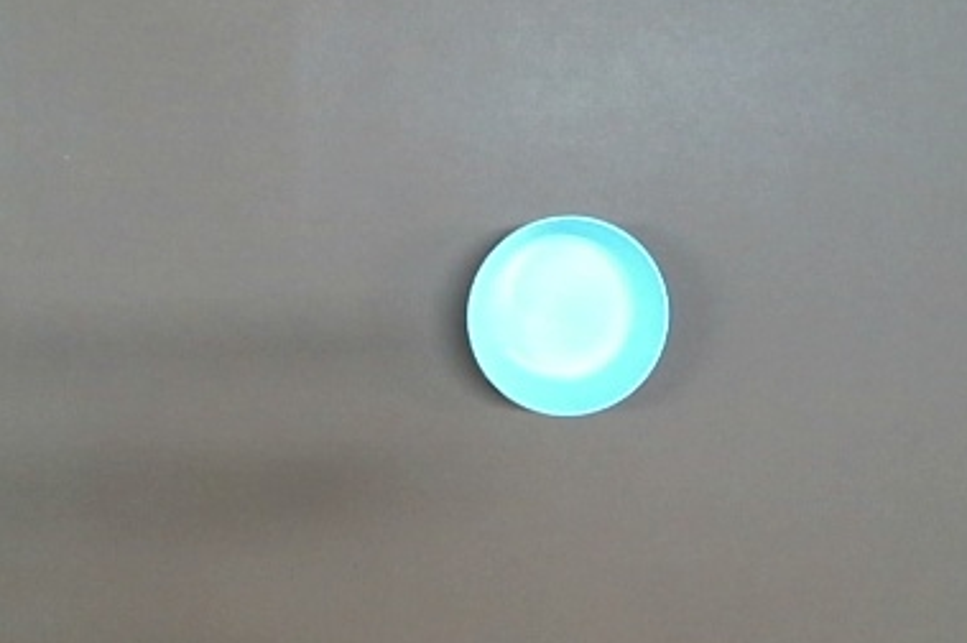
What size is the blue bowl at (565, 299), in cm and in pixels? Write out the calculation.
Actual span ≈ 11.8 cm
Opposite edges: (468, 316), (667, 316)
Span in pixels = 667 − 468 = 199 px
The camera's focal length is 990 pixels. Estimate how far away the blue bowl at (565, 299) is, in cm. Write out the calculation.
Depth = focal length × actual span ÷ span in pixels = 990 × 11.8 ÷ 199 = 58.7 cm
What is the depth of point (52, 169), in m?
0.61
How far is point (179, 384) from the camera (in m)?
0.63
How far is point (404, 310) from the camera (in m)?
0.62
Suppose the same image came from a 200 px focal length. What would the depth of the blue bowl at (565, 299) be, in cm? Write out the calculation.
Depth = focal length × actual span ÷ span in pixels = 200 × 11.8 ÷ 199 = 11.9 cm
